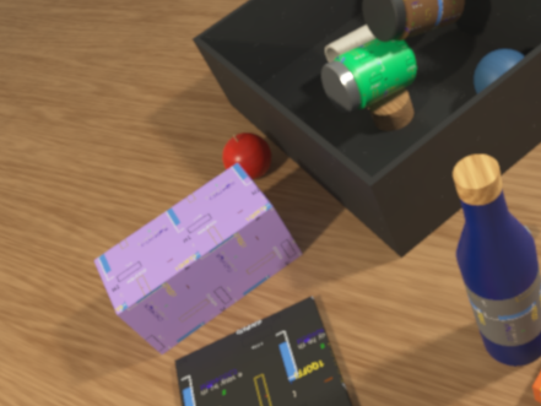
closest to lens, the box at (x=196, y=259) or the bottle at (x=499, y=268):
The bottle
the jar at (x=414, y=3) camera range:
71 cm
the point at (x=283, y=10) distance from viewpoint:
93 cm
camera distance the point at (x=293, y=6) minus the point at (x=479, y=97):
31 cm
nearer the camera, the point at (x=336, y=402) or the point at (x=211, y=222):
The point at (x=336, y=402)
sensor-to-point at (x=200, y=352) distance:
70 cm
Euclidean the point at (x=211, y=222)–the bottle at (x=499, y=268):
33 cm
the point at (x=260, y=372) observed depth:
66 cm
